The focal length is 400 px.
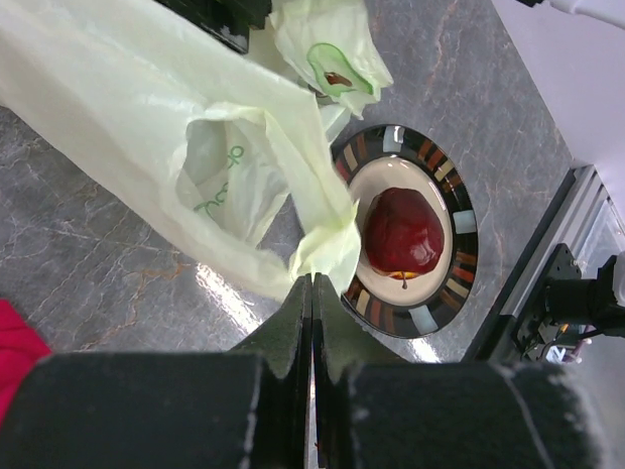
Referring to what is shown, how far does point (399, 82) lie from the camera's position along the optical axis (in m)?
0.471

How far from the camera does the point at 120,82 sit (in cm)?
16.7

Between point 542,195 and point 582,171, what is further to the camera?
point 582,171

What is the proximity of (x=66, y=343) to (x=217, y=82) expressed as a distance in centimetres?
21.0

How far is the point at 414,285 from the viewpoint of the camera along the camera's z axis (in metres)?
0.422

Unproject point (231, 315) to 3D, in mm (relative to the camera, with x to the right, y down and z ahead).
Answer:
(-67, 67, 327)

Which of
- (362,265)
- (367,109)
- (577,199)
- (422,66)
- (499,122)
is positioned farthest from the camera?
(577,199)

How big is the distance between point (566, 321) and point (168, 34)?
0.586 m

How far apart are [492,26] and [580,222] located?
0.349m

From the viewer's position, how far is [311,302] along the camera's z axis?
0.118 metres

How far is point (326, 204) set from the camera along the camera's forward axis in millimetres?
167

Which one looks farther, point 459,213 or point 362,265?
point 459,213

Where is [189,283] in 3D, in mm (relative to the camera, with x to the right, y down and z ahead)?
(-98, 39, 313)

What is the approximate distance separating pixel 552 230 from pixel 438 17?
0.363 metres

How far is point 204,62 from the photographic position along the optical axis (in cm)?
17.0

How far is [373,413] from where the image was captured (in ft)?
0.103

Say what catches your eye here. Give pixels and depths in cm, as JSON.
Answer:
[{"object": "dark red apple", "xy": [402, 233], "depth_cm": 34.4}, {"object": "striped plate", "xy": [463, 228], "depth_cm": 46.3}, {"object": "bag", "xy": [140, 112], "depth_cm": 16.8}]

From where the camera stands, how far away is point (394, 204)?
14.32 inches
